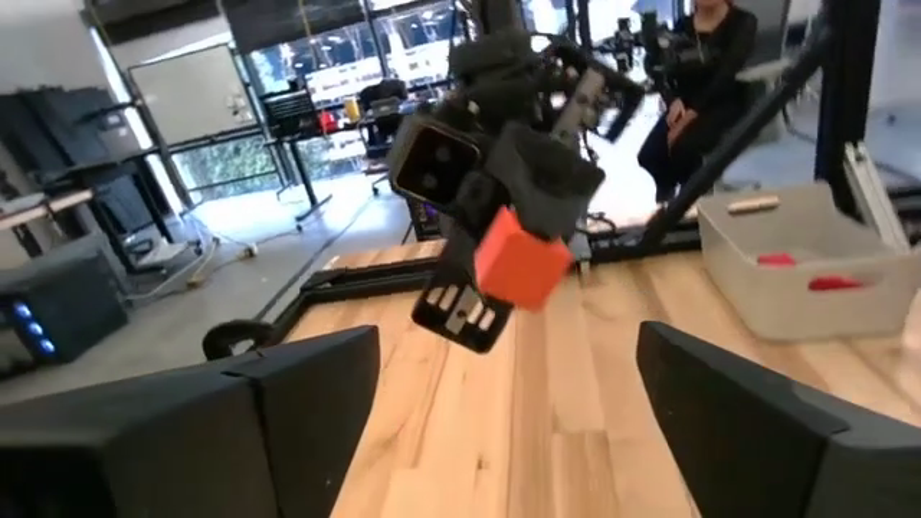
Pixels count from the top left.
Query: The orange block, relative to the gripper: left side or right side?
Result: right
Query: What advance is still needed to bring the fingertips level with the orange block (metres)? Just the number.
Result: 0.100
